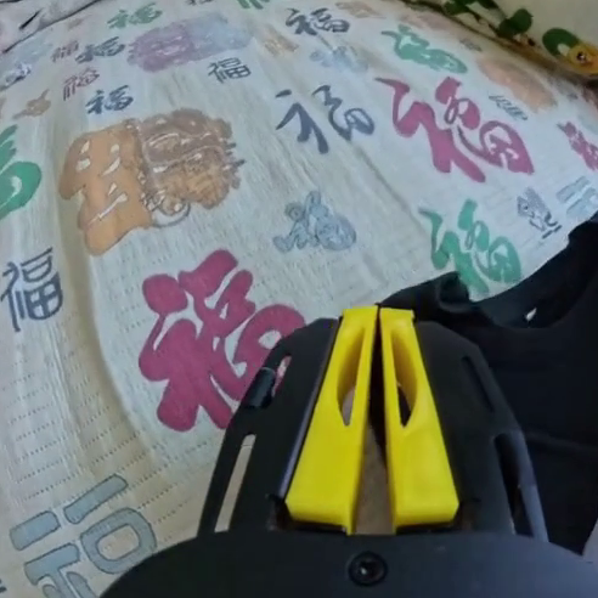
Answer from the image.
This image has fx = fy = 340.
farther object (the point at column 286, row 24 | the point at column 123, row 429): The point at column 286, row 24
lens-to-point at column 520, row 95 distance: 43.5 centimeters
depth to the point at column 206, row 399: 22.1 centimeters
